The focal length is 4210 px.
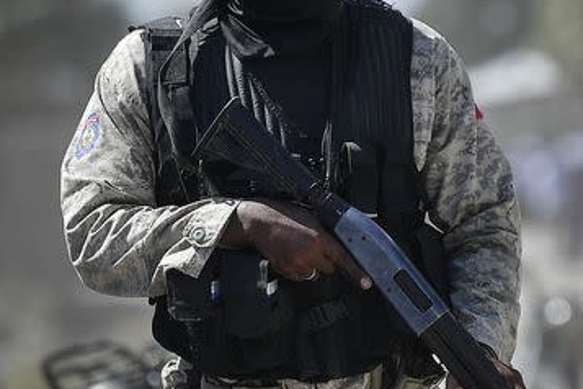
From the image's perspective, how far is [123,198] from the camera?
814 cm

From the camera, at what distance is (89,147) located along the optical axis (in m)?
8.23

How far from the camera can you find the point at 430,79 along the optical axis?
8.31 metres

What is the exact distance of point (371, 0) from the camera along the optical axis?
27.9ft

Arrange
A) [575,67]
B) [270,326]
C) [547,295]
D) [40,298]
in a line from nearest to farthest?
[270,326], [547,295], [40,298], [575,67]

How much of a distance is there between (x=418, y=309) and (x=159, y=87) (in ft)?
2.38

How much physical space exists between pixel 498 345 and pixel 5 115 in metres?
58.8

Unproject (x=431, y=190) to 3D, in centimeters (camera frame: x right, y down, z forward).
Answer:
(28, -1, 843)

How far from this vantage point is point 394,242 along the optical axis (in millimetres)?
7873

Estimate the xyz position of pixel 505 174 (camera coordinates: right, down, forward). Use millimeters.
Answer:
(433, -41, 8500)

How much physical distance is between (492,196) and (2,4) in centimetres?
5001

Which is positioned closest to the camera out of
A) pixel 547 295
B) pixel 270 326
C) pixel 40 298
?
pixel 270 326

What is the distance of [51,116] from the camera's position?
67.6 metres

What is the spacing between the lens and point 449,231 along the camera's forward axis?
847 centimetres

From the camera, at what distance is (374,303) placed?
8.07m

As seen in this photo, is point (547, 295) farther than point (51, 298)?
No

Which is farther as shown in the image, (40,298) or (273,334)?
(40,298)

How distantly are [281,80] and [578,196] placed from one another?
68.9 metres

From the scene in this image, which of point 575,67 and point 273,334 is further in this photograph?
point 575,67

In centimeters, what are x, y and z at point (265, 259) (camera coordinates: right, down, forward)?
(-5, 12, 783)

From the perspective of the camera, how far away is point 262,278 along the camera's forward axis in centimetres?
780

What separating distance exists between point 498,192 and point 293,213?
737mm

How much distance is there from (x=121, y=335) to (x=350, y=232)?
4700 cm
